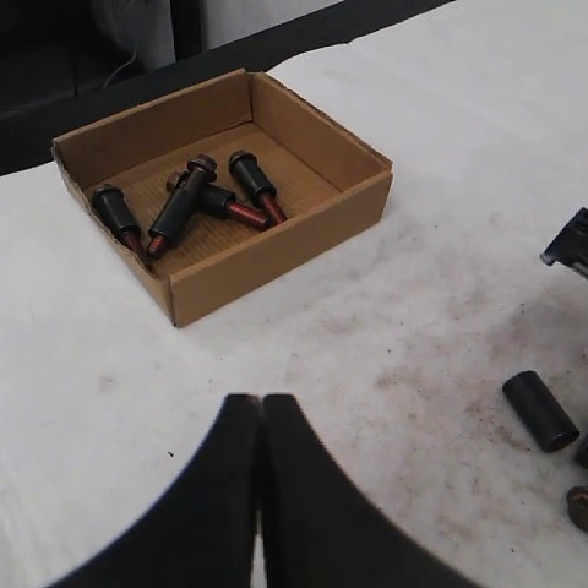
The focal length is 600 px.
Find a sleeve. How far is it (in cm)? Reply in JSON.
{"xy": [540, 410], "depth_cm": 27.3}
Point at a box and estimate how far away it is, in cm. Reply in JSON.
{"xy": [284, 246], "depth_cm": 33.5}
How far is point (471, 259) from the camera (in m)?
0.36
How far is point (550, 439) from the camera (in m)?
0.27
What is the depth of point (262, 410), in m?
0.11
